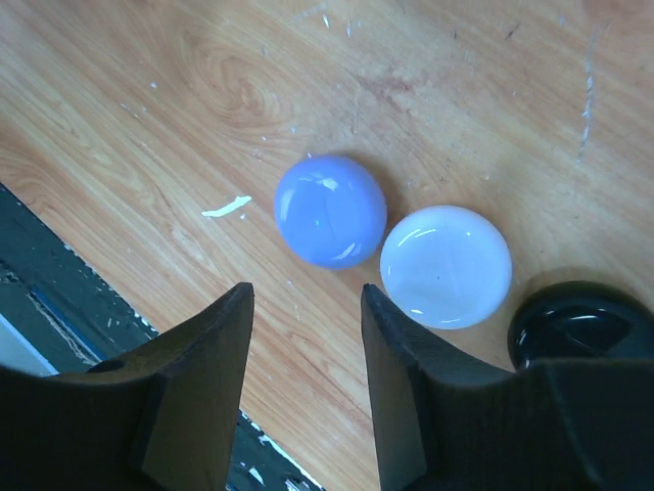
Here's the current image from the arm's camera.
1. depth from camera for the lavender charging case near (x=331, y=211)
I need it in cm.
15.8
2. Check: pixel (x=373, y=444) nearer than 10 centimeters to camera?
no
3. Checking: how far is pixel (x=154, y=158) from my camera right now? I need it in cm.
21.8
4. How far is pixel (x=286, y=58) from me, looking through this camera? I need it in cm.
17.0
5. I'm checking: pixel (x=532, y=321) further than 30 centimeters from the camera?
no
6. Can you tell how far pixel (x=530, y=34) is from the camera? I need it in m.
0.132
